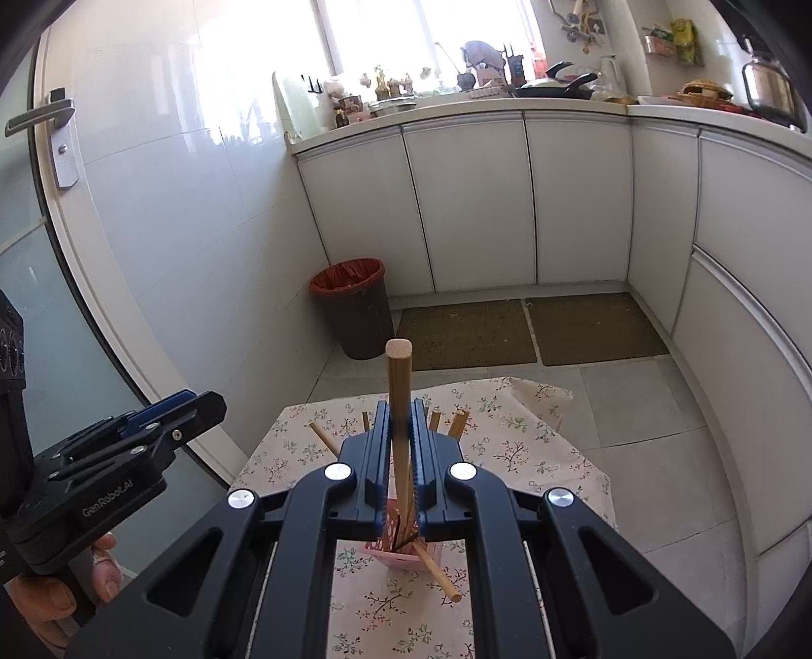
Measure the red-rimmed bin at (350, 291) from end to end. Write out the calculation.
True span ≈ 36.8 cm
Opposite edges: (344, 261), (359, 359)
Apparent span = √((359 − 344)² + (359 − 261)²) = 99 px
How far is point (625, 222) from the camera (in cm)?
87.8
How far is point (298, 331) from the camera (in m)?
0.995
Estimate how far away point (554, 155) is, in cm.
81.2
